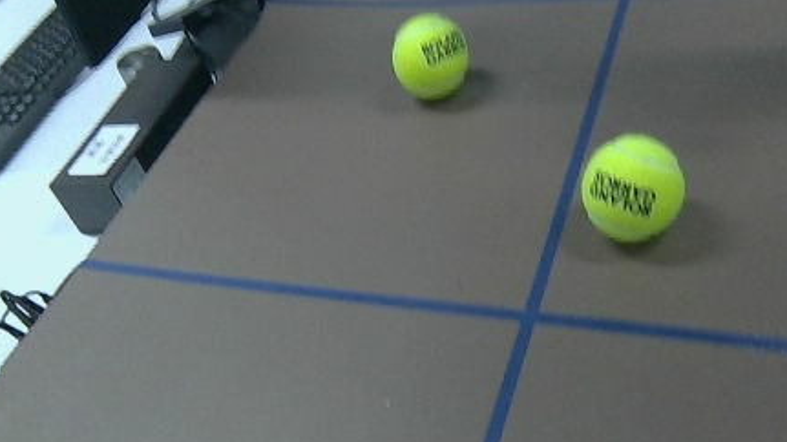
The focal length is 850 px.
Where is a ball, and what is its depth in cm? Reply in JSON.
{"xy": [632, 179], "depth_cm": 55.8}
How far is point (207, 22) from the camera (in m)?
1.095
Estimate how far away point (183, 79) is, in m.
0.977
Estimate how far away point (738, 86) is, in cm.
69.0
